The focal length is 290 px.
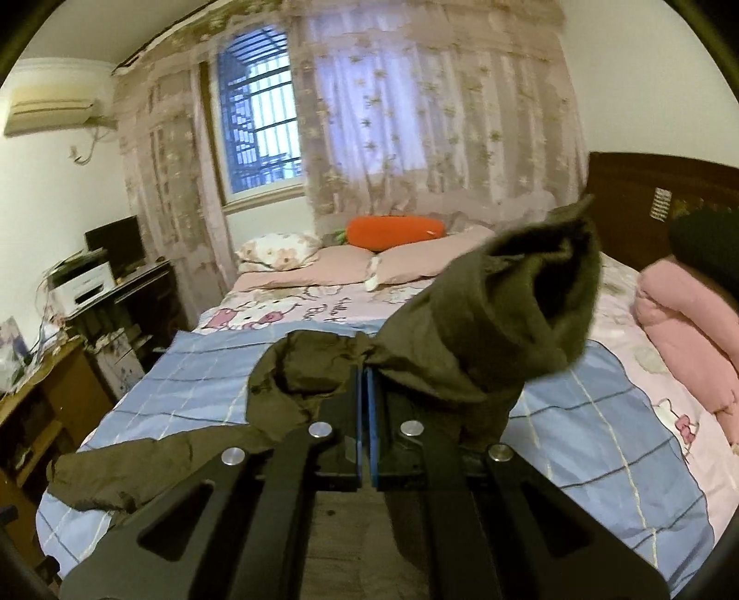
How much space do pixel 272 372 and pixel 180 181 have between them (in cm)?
153.2

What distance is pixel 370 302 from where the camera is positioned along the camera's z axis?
1.010 m

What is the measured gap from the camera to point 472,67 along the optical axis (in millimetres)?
1053

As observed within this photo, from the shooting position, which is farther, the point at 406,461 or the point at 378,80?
the point at 378,80

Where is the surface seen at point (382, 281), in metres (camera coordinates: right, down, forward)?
(0.062, -0.076, 1.110)

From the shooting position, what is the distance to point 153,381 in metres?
0.687

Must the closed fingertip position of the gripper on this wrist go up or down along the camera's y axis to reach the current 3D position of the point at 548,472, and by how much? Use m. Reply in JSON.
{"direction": "down", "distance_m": 0.221}

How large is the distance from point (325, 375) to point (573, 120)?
184.1 cm

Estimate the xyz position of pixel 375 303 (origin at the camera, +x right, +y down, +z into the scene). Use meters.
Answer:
(0.031, 0.010, 0.995)

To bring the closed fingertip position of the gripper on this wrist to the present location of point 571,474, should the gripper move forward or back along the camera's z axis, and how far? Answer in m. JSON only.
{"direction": "forward", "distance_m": 0.154}

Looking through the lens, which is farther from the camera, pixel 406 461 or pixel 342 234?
pixel 342 234

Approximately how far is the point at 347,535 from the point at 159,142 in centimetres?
210.7

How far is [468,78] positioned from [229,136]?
1.489 m

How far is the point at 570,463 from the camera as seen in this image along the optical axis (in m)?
0.302

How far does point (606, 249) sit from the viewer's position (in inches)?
43.47

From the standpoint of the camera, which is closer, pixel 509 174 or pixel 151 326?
pixel 509 174

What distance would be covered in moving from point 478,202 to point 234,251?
146.9 cm

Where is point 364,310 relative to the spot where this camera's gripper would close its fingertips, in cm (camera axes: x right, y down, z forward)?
(-0.7, -0.3, 82.2)

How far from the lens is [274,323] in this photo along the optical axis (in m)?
0.934

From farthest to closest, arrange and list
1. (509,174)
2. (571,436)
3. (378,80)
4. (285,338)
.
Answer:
(509,174)
(378,80)
(285,338)
(571,436)

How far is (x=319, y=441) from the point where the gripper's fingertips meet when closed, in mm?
61

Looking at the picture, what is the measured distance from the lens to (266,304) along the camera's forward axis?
111.7 centimetres

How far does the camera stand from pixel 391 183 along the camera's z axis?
138.8 centimetres

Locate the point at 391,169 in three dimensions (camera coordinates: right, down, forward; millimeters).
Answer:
(132, -676, 1358)

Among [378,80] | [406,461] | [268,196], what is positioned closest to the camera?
[406,461]

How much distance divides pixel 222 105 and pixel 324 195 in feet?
3.410

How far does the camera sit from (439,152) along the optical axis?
4.240 feet
